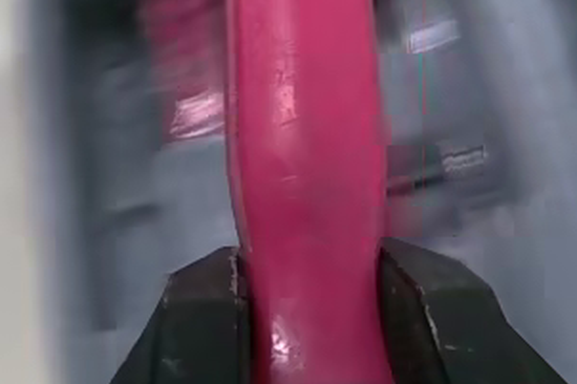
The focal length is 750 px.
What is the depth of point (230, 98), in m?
0.098
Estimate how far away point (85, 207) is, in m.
0.182
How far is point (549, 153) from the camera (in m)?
0.167
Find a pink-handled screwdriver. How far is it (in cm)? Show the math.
Position in the image: (293, 73)
Edge pixels: (241, 239), (381, 231)
Size in the image = √((381 - 241)² + (239 - 231)²) = 140 px
True size ≈ 1.7 cm
Distance = focal length × true size / size in the image = 750 × 1.7 / 140 = 9.1 cm
